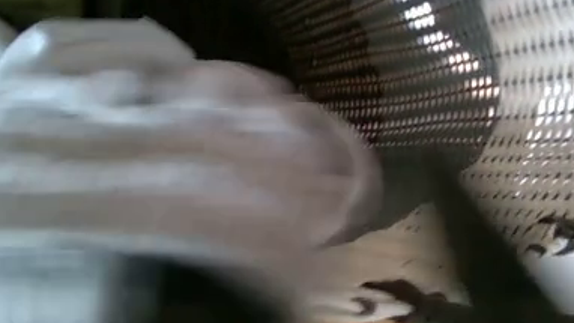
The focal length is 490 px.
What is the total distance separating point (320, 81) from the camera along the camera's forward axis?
0.638 metres

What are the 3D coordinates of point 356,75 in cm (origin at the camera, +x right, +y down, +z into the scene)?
(9.0, -10.8, 62.1)

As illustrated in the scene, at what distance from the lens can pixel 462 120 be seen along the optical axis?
0.544 meters

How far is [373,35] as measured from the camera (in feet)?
1.945

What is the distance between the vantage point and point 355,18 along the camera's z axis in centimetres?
59.0

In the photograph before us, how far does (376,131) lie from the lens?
0.615 meters

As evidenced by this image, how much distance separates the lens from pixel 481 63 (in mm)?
532

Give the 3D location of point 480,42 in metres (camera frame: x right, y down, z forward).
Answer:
(0.209, -0.127, 0.521)

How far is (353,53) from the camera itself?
2.011 feet

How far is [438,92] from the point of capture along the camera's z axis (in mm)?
570

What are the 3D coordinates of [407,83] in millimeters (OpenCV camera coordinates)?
(148, -95, 593)

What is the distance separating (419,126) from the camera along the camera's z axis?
0.578m
